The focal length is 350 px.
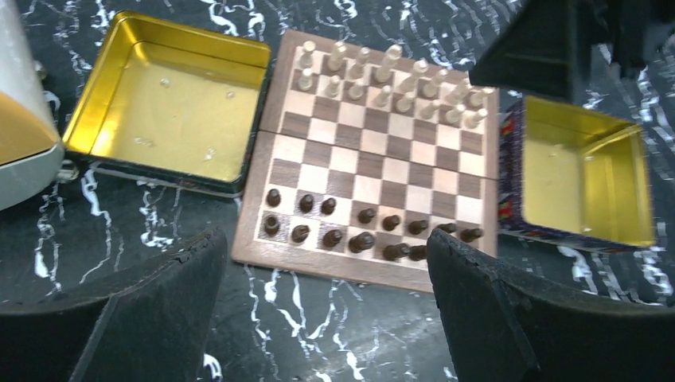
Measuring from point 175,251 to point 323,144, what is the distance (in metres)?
0.293

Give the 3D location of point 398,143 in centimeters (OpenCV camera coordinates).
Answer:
(7.9, -6.0, 40.6)

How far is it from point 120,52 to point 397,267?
0.390 m

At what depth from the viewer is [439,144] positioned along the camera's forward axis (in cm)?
41.5

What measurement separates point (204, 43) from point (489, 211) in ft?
1.268

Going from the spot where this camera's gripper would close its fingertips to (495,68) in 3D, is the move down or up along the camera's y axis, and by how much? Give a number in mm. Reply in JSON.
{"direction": "up", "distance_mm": 103}

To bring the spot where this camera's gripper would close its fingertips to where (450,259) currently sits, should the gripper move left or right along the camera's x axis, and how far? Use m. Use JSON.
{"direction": "right", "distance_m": 0.044}

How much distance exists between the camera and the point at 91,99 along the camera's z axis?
34.9 cm

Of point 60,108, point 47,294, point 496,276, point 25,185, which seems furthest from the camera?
point 60,108

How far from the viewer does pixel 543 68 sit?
0.677ft

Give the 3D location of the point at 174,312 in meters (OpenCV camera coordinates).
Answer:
(-0.045, 0.034, 0.099)

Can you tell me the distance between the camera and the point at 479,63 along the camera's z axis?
237mm

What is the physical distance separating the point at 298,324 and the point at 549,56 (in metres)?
0.315

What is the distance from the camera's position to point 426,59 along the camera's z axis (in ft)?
1.570

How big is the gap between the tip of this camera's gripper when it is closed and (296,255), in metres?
0.212

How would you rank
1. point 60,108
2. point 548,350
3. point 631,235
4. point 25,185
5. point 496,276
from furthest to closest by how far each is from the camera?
point 631,235 > point 60,108 > point 25,185 > point 496,276 > point 548,350

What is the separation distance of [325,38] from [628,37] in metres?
0.326

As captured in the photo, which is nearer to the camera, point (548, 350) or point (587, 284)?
point (548, 350)

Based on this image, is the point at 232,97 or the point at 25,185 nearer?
the point at 25,185

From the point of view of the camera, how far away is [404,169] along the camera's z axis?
0.399 m

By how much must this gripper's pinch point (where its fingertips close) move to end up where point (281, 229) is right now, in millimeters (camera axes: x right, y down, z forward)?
(-49, 19, 208)

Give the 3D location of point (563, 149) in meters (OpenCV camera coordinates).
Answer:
(0.321, -0.062, 0.470)

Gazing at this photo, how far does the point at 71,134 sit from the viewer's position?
33.0cm

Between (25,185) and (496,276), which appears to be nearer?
(496,276)

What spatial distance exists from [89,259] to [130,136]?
0.136 meters

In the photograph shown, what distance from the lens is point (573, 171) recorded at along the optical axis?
1.523 feet

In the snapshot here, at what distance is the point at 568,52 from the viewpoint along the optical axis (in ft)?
0.613
